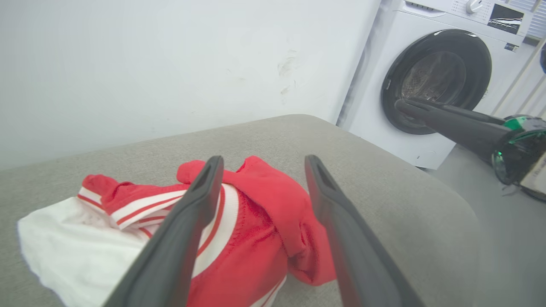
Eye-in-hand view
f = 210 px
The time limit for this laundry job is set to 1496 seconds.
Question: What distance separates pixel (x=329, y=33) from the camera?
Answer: 69.8cm from the camera.

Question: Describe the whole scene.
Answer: Red and white fabric lies bunched up on a grey surface, with two dark gripper fingers in front of it. Behind it is a pale wall, and a white front-loading washing machine stands at the upper right. Another dark gripper reaches in from the right side.

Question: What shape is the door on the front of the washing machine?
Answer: The door is round.

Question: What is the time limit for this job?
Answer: 1496 seconds

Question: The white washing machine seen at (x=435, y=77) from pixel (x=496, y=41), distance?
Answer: Roughly 21.6cm in a straight line.

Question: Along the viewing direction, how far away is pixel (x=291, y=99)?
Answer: Approximately 82.4cm.

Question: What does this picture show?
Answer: It shows a robot gripper's view of crumpled red and white fabric on a grey surface, with a washing machine in the background.

